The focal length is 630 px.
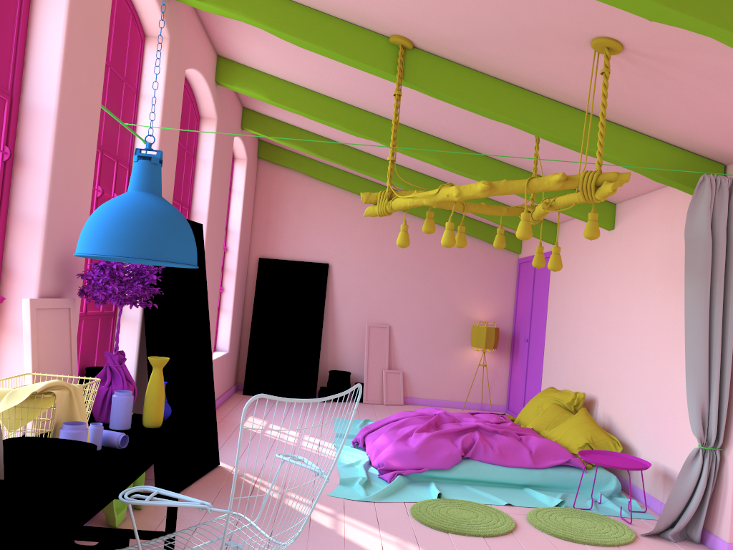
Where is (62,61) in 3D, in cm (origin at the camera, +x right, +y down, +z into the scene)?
(-159, -115, 331)

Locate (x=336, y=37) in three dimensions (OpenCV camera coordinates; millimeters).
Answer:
(-234, -1882, 4883)

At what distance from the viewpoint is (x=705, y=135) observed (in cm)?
463

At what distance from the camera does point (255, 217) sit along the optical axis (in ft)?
34.4

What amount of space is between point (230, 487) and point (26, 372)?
2.49 m

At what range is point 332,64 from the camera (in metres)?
5.90

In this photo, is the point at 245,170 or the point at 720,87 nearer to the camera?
the point at 720,87

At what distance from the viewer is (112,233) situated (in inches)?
103

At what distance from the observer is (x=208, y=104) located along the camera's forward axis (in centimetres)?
695

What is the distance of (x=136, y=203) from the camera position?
2.69 m

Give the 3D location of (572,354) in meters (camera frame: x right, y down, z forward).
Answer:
(2.56, 0.90, 7.88)

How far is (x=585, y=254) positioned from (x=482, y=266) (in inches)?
118

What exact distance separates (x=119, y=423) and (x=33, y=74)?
1.88 meters

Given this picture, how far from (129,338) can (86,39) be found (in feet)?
7.71

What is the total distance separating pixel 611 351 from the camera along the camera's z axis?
22.2 ft

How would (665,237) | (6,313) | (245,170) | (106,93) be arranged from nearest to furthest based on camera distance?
(6,313), (106,93), (665,237), (245,170)

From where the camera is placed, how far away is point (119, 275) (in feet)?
11.5

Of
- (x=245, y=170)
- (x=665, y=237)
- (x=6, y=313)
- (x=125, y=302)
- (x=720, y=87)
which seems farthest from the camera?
(x=245, y=170)

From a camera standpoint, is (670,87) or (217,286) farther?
(217,286)

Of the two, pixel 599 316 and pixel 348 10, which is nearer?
pixel 348 10

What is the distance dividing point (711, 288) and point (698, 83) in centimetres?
157

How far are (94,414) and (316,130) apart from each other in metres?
5.78

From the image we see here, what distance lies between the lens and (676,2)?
2.91 m
